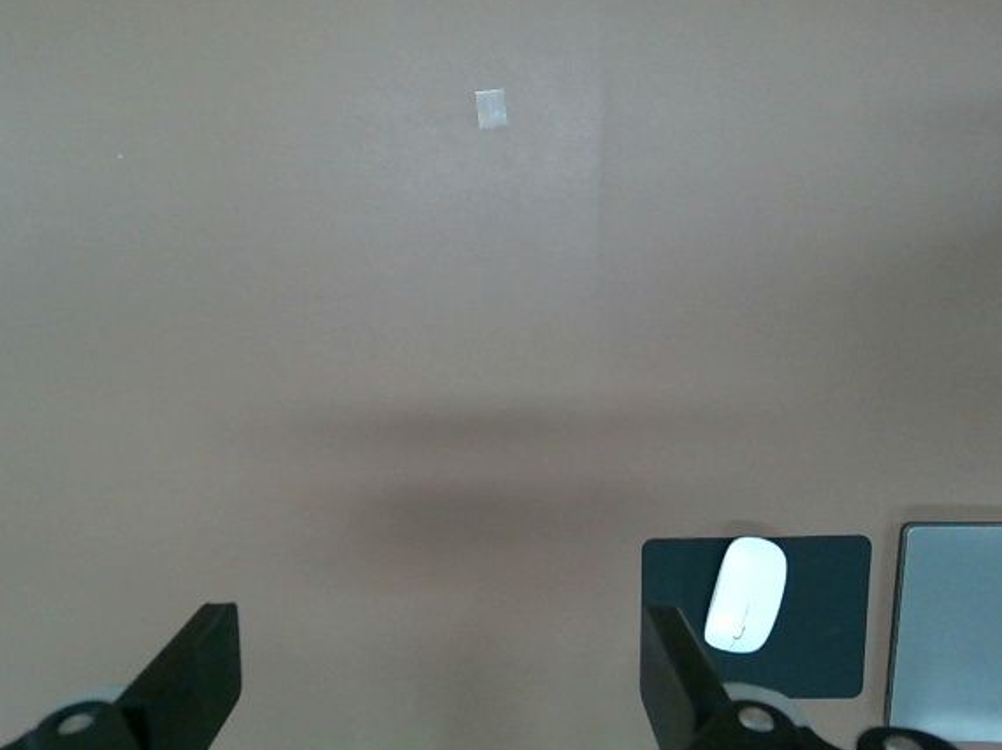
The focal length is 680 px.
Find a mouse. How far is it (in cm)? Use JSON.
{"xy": [746, 605], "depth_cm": 60.9}
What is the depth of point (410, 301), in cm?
59.7
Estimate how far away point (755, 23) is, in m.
0.548
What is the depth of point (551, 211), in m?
0.580
